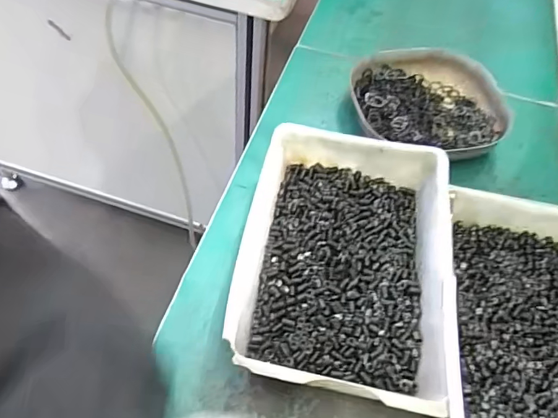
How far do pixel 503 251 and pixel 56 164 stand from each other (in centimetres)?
92.7

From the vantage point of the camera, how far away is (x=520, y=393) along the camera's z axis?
0.288 m

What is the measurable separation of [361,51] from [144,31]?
35.4cm

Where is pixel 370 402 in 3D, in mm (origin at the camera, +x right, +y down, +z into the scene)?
(61, 128, 300)

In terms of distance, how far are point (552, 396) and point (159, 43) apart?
0.663 m

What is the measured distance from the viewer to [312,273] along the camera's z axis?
32.3cm

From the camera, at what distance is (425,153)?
359 millimetres

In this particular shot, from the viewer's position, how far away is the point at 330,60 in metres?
0.505

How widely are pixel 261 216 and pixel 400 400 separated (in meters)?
0.156

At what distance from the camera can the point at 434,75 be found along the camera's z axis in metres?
0.479

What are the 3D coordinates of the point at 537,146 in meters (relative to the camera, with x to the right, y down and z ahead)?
(0.259, -0.062, 0.454)

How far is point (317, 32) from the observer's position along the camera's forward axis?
0.543 m

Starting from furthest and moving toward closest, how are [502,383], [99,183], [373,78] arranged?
[99,183]
[373,78]
[502,383]

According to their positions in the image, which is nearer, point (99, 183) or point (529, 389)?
point (529, 389)

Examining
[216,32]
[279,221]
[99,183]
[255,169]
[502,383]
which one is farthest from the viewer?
[99,183]

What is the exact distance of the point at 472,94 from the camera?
46.7 centimetres

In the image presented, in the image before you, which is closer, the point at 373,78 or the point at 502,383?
the point at 502,383

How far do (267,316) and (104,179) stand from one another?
2.678 ft

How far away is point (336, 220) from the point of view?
0.356 metres

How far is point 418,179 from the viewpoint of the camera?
0.377 m

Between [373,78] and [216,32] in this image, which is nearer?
[373,78]

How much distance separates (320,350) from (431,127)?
0.835 feet

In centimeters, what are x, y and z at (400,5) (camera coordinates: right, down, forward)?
(15.3, -25.6, 56.9)
